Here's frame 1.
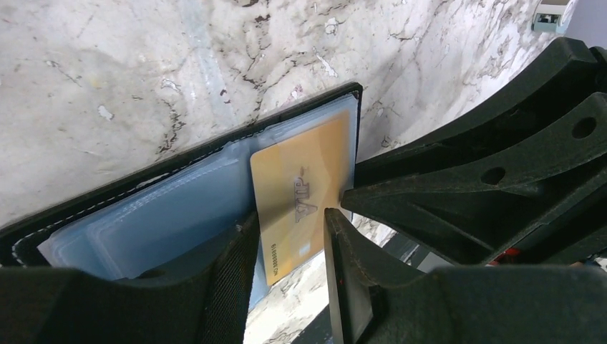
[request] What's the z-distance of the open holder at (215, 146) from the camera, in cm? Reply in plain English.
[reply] 12.1 cm from the camera.
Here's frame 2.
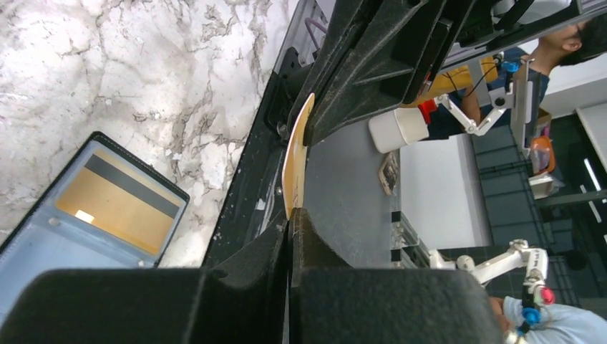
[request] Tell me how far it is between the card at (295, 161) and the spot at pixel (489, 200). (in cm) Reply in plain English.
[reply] Roughly 253.7 cm in a straight line.
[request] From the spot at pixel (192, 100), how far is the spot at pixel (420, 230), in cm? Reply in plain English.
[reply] About 235.0 cm apart.
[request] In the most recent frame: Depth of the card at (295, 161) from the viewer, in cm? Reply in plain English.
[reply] It's 14.1 cm away.
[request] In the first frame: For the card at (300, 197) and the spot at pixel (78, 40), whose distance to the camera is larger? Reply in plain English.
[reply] The card at (300, 197), it's more distant.
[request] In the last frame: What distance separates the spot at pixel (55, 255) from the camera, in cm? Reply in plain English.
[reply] Its depth is about 21.3 cm.
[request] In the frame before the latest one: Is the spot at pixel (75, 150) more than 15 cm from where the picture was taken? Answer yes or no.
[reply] no
